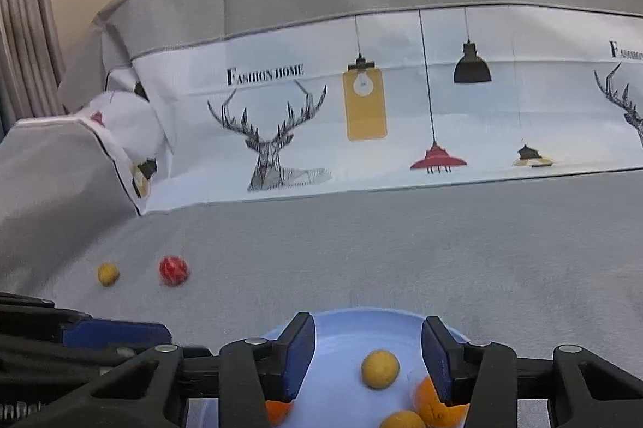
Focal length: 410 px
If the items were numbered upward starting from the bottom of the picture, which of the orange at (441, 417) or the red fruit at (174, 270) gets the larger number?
the red fruit
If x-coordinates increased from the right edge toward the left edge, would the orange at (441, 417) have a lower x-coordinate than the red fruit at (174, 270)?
yes
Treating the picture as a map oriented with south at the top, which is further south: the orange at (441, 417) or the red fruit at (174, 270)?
the red fruit
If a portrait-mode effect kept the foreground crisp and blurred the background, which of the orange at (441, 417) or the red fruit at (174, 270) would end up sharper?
the orange
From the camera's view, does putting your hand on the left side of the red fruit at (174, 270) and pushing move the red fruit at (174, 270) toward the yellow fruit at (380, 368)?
yes
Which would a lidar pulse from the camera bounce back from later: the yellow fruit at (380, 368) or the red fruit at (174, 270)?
the red fruit
